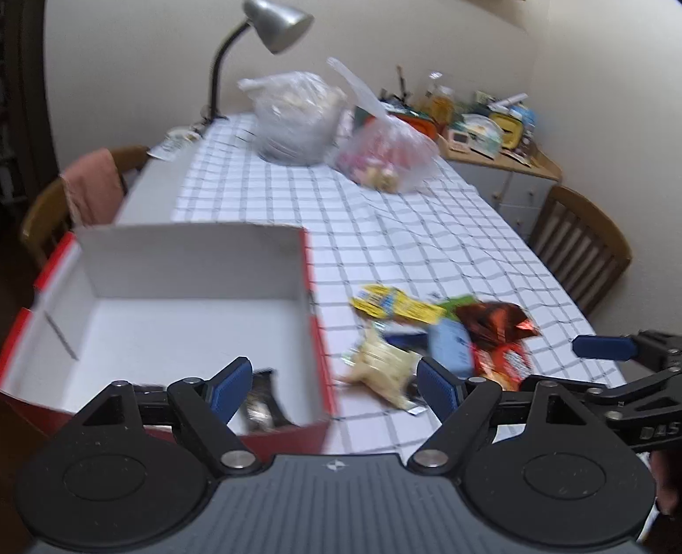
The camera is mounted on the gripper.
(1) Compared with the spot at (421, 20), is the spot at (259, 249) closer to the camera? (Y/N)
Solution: Y.
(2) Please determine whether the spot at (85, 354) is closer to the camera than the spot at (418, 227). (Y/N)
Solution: Y.
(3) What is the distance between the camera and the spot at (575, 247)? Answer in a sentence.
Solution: Looking through the camera, the spot at (575, 247) is about 39.6in away.
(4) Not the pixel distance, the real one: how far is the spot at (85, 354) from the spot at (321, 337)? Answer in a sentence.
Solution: The spot at (321, 337) lies at a distance from the spot at (85, 354) of about 11.3in.
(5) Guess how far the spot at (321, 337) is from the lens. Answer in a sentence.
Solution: The distance from the camera to the spot at (321, 337) is 9.6in.
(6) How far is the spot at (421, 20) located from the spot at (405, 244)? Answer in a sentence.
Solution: The straight-line distance between the spot at (421, 20) and the spot at (405, 244) is 36.1in.
